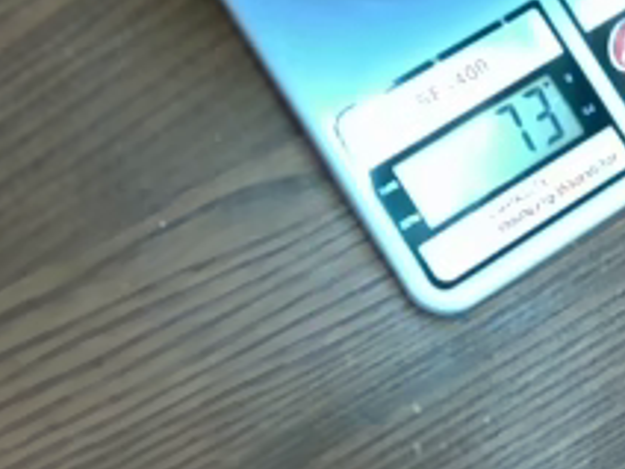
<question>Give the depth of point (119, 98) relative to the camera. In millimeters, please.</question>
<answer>290 mm</answer>
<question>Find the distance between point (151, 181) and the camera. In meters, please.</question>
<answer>0.284 m</answer>
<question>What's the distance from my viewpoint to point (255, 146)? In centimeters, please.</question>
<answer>28.3 cm</answer>
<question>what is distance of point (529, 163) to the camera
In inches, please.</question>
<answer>10.1 in</answer>
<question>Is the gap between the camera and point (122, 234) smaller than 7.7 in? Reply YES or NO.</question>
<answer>NO</answer>
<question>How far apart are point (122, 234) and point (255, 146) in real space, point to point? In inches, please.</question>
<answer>1.7 in</answer>
